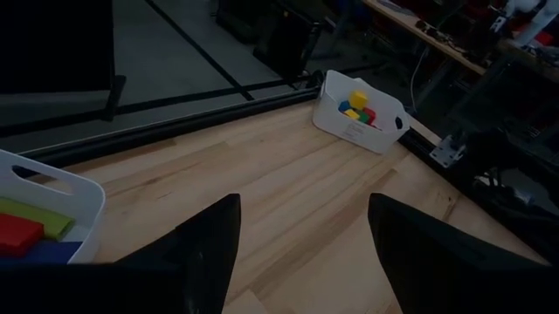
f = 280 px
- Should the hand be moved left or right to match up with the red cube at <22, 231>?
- Left.
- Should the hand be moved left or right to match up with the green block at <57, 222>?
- Left.
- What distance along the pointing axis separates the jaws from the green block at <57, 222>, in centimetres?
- ~14.6 centimetres.
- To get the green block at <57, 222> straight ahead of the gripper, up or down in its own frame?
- Down.
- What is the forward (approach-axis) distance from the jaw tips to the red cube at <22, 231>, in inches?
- ~4.9 inches.
